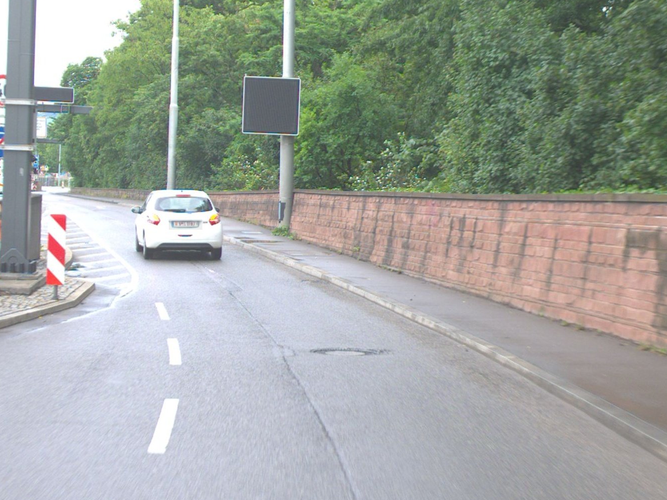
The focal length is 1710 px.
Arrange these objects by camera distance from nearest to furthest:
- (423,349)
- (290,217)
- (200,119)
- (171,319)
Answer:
(423,349) < (171,319) < (290,217) < (200,119)

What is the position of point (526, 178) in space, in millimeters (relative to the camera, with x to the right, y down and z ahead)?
(3098, -1148, 27499)

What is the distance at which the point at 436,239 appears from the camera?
30043 millimetres

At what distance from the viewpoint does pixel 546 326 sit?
22469mm

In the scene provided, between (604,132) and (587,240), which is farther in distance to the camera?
(604,132)

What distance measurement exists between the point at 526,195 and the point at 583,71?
2.69m

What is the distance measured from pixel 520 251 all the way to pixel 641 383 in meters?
8.57

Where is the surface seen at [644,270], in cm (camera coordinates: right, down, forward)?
(346, 22, 1905)

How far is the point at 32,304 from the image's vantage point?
2115 cm

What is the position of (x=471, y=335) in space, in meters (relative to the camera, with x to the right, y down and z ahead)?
(1.70, 1.05, 20.96)

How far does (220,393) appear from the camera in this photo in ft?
51.7

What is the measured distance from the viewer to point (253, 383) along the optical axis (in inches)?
651

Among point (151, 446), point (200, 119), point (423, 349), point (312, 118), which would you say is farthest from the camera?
point (200, 119)

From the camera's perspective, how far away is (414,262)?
31688 mm

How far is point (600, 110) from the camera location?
83.3ft

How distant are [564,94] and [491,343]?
7.14 m

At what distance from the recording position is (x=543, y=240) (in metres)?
23.4

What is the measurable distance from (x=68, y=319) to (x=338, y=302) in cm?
503

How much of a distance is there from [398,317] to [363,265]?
981 cm

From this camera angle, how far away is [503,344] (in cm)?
2003

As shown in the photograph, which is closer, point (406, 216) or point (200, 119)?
point (406, 216)

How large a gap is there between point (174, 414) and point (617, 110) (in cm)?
1284

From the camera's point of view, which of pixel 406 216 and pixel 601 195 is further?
pixel 406 216
